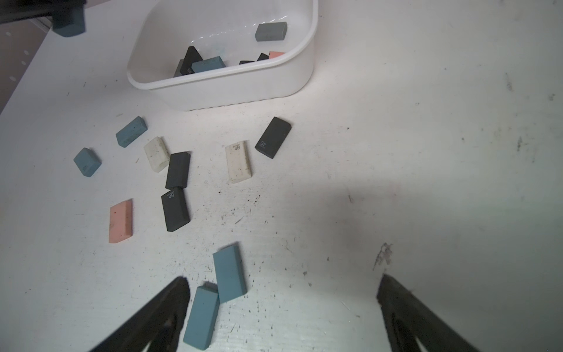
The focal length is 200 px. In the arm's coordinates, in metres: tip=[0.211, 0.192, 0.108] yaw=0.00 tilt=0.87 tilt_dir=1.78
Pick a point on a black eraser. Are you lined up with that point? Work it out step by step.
Black eraser: at (272, 138)
Going straight down, the gripper lands at: (309, 273)
Gap right in the image: about -0.036 m
Gap up in the image: about 0.136 m
Image right, in the arm's axes = (cos(yaw), sin(yaw)) = (cos(0.00), sin(0.00)) = (1.000, 0.000)
Image up, in the arm's axes = (-sin(yaw), cos(yaw)) = (0.000, 1.000)
Move = gap right * image right + gap up * image up = -0.036 * (1.000, 0.000) + 0.136 * (0.000, 1.000) = (-0.036, 0.136) m
Target = tip + move = (0.211, 0.192) + (-0.036, 0.136) = (0.175, 0.328) m
Distance to move = sqrt((-0.036)^2 + 0.136^2) = 0.141 m
Lined up (within 0.02 m)? 0.141 >= 0.02, so no
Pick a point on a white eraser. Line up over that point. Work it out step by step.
White eraser: at (237, 157)
Going straight down, the gripper lands at: (309, 273)
Gap right in the image: about -0.080 m
Gap up in the image: about 0.118 m
Image right, in the arm's axes = (cos(yaw), sin(yaw)) = (cos(0.00), sin(0.00)) = (1.000, 0.000)
Image up, in the arm's axes = (-sin(yaw), cos(yaw)) = (0.000, 1.000)
Move = gap right * image right + gap up * image up = -0.080 * (1.000, 0.000) + 0.118 * (0.000, 1.000) = (-0.080, 0.118) m
Target = tip + move = (0.211, 0.192) + (-0.080, 0.118) = (0.131, 0.310) m
Distance to move = sqrt((-0.080)^2 + 0.118^2) = 0.143 m
Already lined up (within 0.02 m)? 0.143 >= 0.02, so no
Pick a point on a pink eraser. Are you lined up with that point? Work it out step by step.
Pink eraser: at (122, 210)
Going straight down, the gripper lands at: (309, 273)
Gap right in the image: about -0.237 m
Gap up in the image: about 0.064 m
Image right, in the arm's axes = (cos(yaw), sin(yaw)) = (cos(0.00), sin(0.00)) = (1.000, 0.000)
Image up, in the arm's axes = (-sin(yaw), cos(yaw)) = (0.000, 1.000)
Move = gap right * image right + gap up * image up = -0.237 * (1.000, 0.000) + 0.064 * (0.000, 1.000) = (-0.237, 0.064) m
Target = tip + move = (0.211, 0.192) + (-0.237, 0.064) = (-0.026, 0.256) m
Distance to move = sqrt((-0.237)^2 + 0.064^2) = 0.245 m
Lined up (within 0.02 m)? 0.245 >= 0.02, so no
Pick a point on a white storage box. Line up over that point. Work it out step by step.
White storage box: at (215, 26)
Going straight down, the gripper lands at: (309, 273)
Gap right in the image: about -0.135 m
Gap up in the image: about 0.340 m
Image right, in the arm's axes = (cos(yaw), sin(yaw)) = (cos(0.00), sin(0.00)) = (1.000, 0.000)
Image up, in the arm's axes = (-sin(yaw), cos(yaw)) = (0.000, 1.000)
Move = gap right * image right + gap up * image up = -0.135 * (1.000, 0.000) + 0.340 * (0.000, 1.000) = (-0.135, 0.340) m
Target = tip + move = (0.211, 0.192) + (-0.135, 0.340) = (0.076, 0.532) m
Distance to move = sqrt((-0.135)^2 + 0.340^2) = 0.366 m
Already lined up (within 0.02 m)? 0.366 >= 0.02, so no
